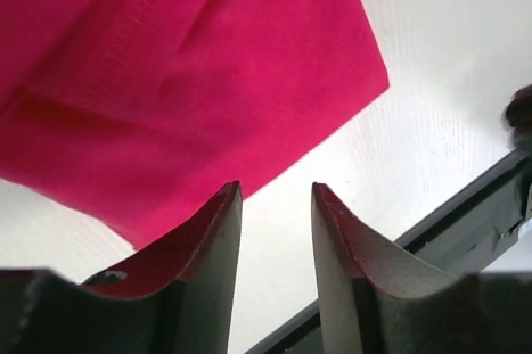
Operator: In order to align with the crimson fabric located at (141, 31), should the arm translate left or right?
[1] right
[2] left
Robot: [2]
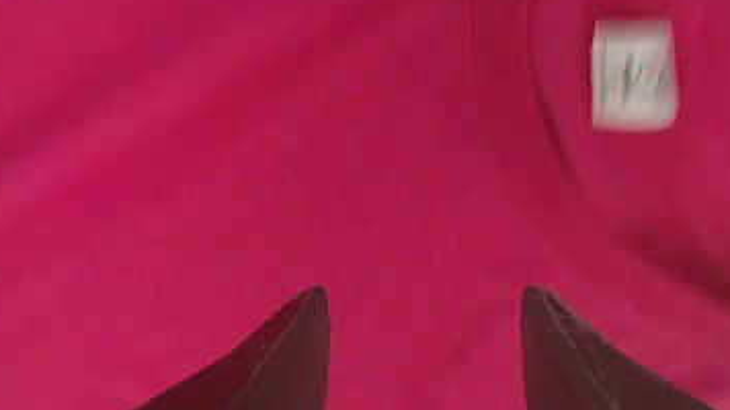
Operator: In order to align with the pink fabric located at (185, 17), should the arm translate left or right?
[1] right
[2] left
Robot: [2]
